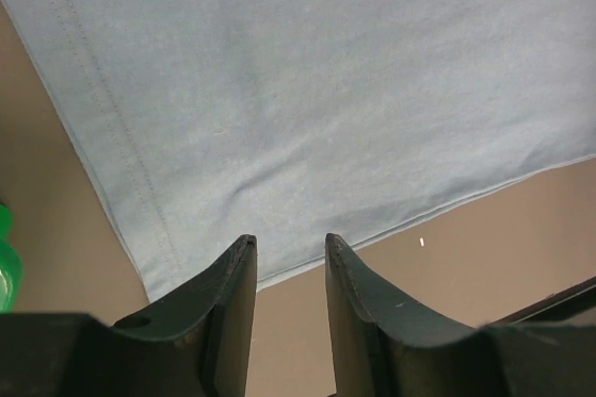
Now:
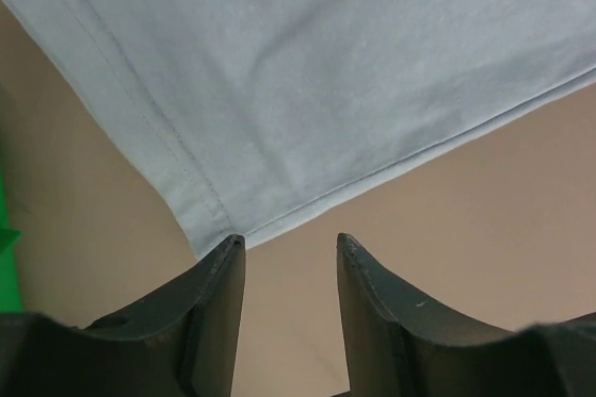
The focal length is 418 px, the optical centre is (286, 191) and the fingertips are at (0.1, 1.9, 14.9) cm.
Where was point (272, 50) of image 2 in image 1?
[247, 186]
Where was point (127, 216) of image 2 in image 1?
[106, 290]
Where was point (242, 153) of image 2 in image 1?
[210, 249]
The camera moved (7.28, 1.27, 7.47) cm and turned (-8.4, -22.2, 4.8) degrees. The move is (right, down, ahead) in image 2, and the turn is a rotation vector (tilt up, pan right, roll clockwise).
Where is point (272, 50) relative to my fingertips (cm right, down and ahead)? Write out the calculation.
Same point in image 1: (247, 186)
Lens distortion: small
Corrected for the turn = (247, 186) rotated by (8.4, 22.2, -4.8) degrees = (410, 118)
Shift in x = 410 − 272 = 138 px
Pixels from centre = 410 − 286 = 124 px
Depth = (focal length × move right − pixels from centre × move ahead) ÷ shift = (418 × 7.28 − 124 × 7.47) ÷ 138 = (3043.04 − 926.28) ÷ 138 = 2116.76 ÷ 138 = 15.3 cm
Right of the camera = (x − centre x) × depth ÷ focal length = (272 − 286) × 15.3 ÷ 418 = -0.5 cm
Down from the camera = (y − centre y) × depth ÷ focal length = (50 − 191) × 15.3 ÷ 418 = -5.2 cm
From the fingertips = (right, down, depth) − fingertips = (-0.5, -5.2, 15.3) − (0.1, 1.9, 14.9) = (-0.6, -7.1, 0.4) cm
Would the fingertips close on that exact spot? no
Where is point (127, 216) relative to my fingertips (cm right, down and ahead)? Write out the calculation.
Same point in image 1: (106, 290)
Lens distortion: small
Corrected for the turn = (106, 290) rotated by (8.4, 22.2, -4.8) degrees = (285, 228)
Shift in x = 285 − 127 = 158 px
Pixels from centre = 285 − 286 = -1 px
Depth = (focal length × move right − pixels from centre × move ahead) ÷ shift = (418 × 7.28 − (-1) × 7.47) ÷ 158 = (3043.04 − (-7.47)) ÷ 158 = 3050.51 ÷ 158 = 19.3 cm
Right of the camera = (x − centre x) × depth ÷ focal length = (127 − 286) × 19.3 ÷ 418 = -7.3 cm
Down from the camera = (y − centre y) × depth ÷ focal length = (216 − 191) × 19.3 ÷ 418 = 1.2 cm
From the fingertips = (right, down, depth) − fingertips = (-7.3, 1.2, 19.3) − (0.1, 1.9, 14.9) = (-7.4, -0.7, 4.4) cm
Would the fingertips close on that exact spot? no
